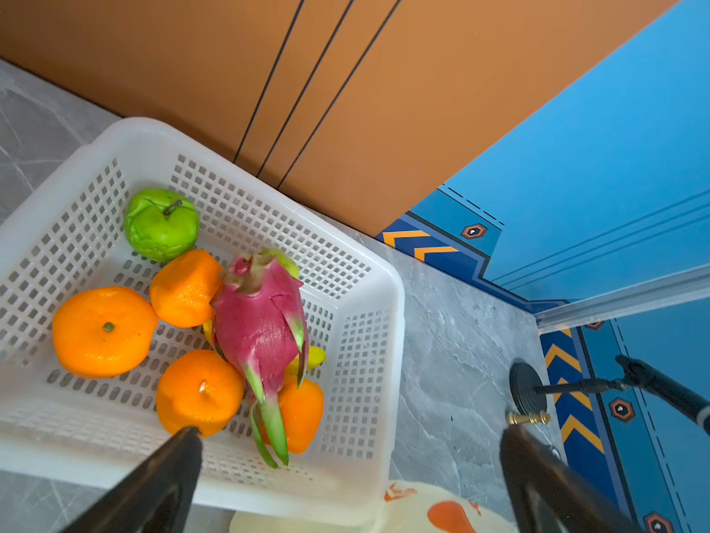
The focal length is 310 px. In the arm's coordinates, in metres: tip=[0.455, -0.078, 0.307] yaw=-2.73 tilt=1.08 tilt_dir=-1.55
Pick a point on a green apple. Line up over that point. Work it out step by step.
Green apple: pixel (162, 229)
Spot straight below the gripper: (188, 444)
Gap right in the image ~ -0.074 m
Gap up in the image ~ 0.172 m
Image right, in the arm's axes = (cos(yaw), sin(yaw)) = (cos(-2.73), sin(-2.73)) = (-0.916, -0.400)
Image up, in the arm's axes = (-sin(yaw), cos(yaw)) = (0.400, -0.916)
Move = gap right * image right + gap up * image up = -0.074 * (-0.916, -0.400) + 0.172 * (0.400, -0.916) = (0.137, -0.128) m
Target = tip + move = (0.455, -0.078) + (0.137, -0.128) = (0.592, -0.206) m
Length of the move = sqrt(0.137**2 + (-0.128)**2) = 0.187 m
Lined up before the move (within 0.02 m)? 0.187 >= 0.02, so no
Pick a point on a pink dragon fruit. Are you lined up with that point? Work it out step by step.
Pink dragon fruit: pixel (262, 322)
Spot straight below the gripper: (188, 444)
Gap right in the image ~ 0.020 m
Gap up in the image ~ 0.088 m
Image right, in the arm's axes = (cos(yaw), sin(yaw)) = (cos(-2.73), sin(-2.73)) = (-0.916, -0.400)
Image up, in the arm's axes = (-sin(yaw), cos(yaw)) = (0.400, -0.916)
Move = gap right * image right + gap up * image up = 0.020 * (-0.916, -0.400) + 0.088 * (0.400, -0.916) = (0.017, -0.089) m
Target = tip + move = (0.455, -0.078) + (0.017, -0.089) = (0.472, -0.167) m
Length of the move = sqrt(0.017**2 + (-0.089)**2) = 0.091 m
Lined up (within 0.02 m)? 0.091 >= 0.02, so no
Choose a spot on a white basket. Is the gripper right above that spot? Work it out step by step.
White basket: pixel (394, 293)
Spot straight below the gripper: (188, 444)
Gap right in the image ~ 0.193 m
Gap up in the image ~ 0.162 m
Image right, in the arm's axes = (cos(yaw), sin(yaw)) = (cos(-2.73), sin(-2.73)) = (-0.916, -0.400)
Image up, in the arm's axes = (-sin(yaw), cos(yaw)) = (0.400, -0.916)
Move = gap right * image right + gap up * image up = 0.193 * (-0.916, -0.400) + 0.162 * (0.400, -0.916) = (-0.112, -0.226) m
Target = tip + move = (0.455, -0.078) + (-0.112, -0.226) = (0.343, -0.304) m
Length of the move = sqrt((-0.112)**2 + (-0.226)**2) = 0.252 m
Lined up (within 0.02 m)? 0.252 >= 0.02, so no
